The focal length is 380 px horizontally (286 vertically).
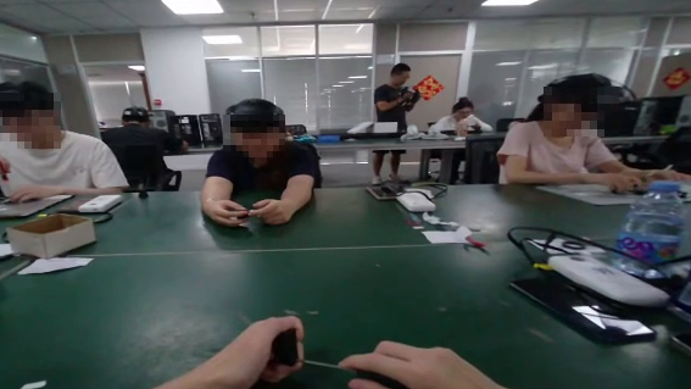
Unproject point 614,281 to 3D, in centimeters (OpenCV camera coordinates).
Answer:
(37.1, 16.5, 58.6)

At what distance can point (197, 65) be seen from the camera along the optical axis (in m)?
5.159

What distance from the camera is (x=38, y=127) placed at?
111.4 cm

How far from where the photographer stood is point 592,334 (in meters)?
0.496

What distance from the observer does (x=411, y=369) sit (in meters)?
0.322

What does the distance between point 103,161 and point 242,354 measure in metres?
1.422

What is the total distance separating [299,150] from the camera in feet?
4.569

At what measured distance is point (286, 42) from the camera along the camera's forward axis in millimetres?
6265

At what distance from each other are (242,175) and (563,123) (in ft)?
3.758

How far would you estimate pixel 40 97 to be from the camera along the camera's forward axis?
110.6 centimetres

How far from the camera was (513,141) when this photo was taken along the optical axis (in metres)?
1.638

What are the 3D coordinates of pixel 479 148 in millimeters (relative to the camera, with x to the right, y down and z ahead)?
(1041, -477, 3237)

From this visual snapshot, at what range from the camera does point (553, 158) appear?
1643 mm

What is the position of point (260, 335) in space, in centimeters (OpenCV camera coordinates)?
(-7.8, 17.1, 33.1)
